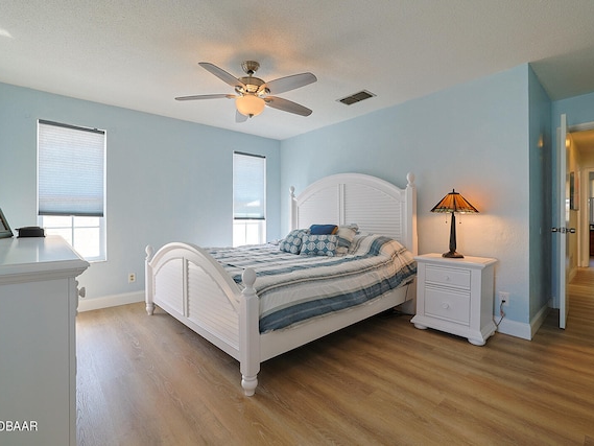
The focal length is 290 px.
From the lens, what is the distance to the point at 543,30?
2181mm

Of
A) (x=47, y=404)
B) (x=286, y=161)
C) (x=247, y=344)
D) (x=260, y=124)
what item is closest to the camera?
(x=47, y=404)

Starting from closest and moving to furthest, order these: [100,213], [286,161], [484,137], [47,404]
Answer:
1. [47,404]
2. [484,137]
3. [100,213]
4. [286,161]

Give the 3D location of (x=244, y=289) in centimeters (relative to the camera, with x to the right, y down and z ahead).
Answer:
(-32, 41, 180)

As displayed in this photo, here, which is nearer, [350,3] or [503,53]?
[350,3]

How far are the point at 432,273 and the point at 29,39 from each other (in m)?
3.89

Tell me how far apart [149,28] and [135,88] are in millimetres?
1171

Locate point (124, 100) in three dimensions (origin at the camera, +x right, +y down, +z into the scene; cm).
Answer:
(-202, -143, 337)

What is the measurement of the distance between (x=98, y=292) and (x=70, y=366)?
9.83 feet

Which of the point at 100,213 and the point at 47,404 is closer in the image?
the point at 47,404

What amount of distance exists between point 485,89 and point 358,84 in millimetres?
1229

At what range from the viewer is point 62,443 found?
92 cm

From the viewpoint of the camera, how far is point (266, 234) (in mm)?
5159

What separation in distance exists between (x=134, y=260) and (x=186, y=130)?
191cm

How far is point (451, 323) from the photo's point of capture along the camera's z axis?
2.71 meters

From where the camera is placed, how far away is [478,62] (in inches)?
103

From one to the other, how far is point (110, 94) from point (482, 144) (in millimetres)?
3967

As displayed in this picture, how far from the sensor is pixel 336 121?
4.24 metres

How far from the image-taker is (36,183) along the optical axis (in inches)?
121

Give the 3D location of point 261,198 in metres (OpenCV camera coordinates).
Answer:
(-0.62, -0.42, 5.11)

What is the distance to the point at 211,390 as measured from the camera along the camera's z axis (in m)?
1.86

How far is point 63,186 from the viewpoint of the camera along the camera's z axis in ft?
10.7

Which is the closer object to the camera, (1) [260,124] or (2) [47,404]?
(2) [47,404]
